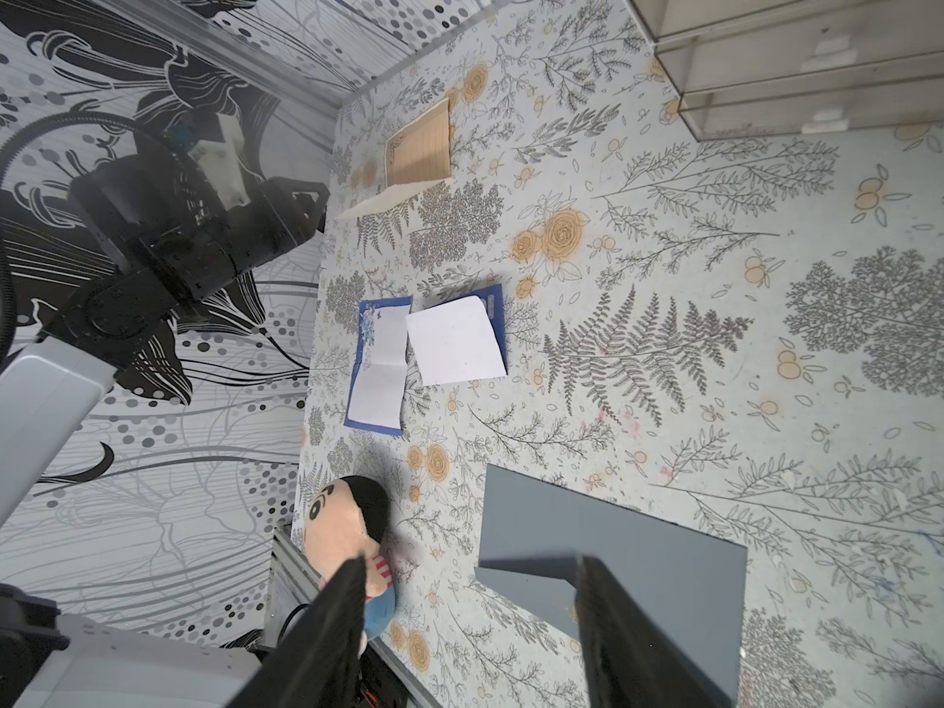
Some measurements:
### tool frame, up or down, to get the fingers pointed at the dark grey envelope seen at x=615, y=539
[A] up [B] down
B

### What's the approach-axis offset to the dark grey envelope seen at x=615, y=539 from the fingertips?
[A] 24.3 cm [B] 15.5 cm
B

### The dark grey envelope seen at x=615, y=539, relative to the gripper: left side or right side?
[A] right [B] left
A

